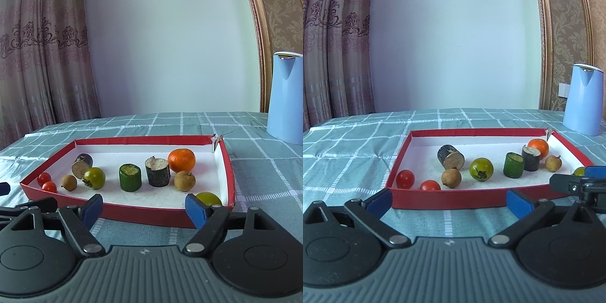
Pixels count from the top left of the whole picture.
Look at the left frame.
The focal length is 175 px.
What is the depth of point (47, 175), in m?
0.28
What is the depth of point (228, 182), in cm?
20.2
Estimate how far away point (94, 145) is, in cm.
37.9
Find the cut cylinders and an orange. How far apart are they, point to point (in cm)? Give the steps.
Cut cylinders: at (130, 178), depth ≈ 23.9 cm
Orange: at (182, 160), depth ≈ 25.8 cm
Gap in the image plane ≈ 7.9 cm
Depth gap = 25.8 − 23.9 = 1.9 cm
Total distance = √(gap in the image plane² + depth gap²) = √(7.9² + 1.9²) = 8.1 cm
